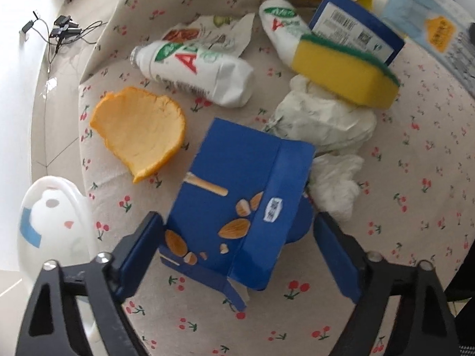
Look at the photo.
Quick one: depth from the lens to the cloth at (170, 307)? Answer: About 112mm.
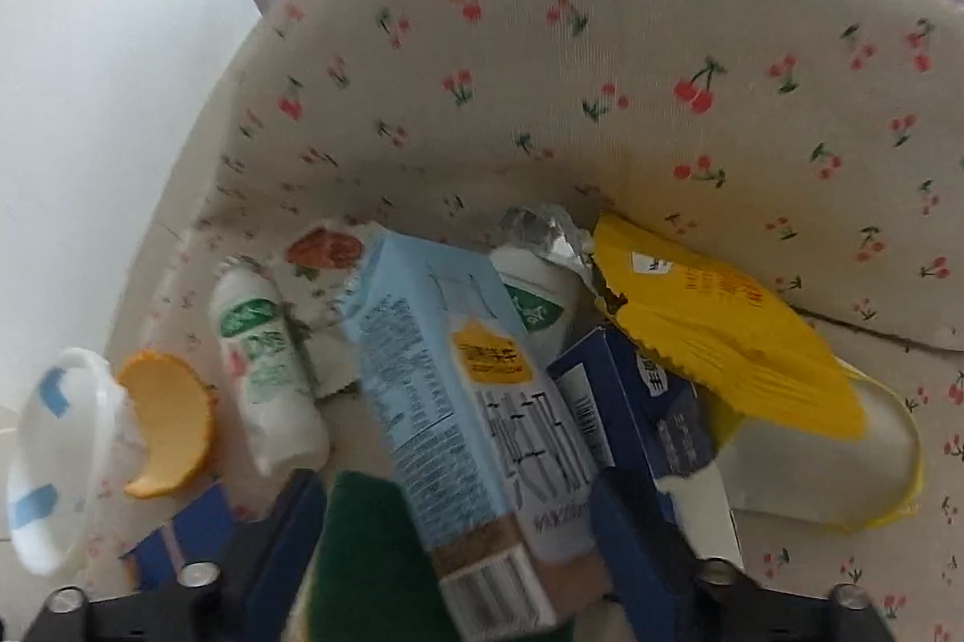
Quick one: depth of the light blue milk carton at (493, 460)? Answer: About 115mm.
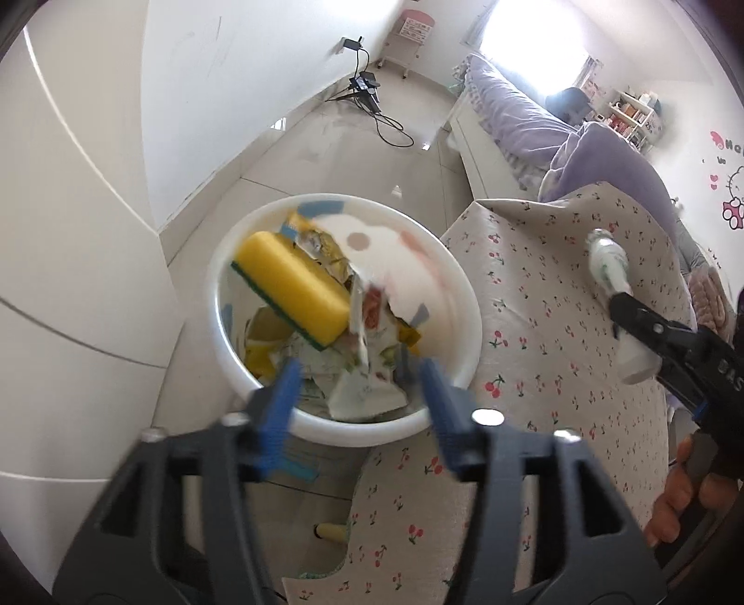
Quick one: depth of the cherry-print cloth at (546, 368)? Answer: About 195mm.
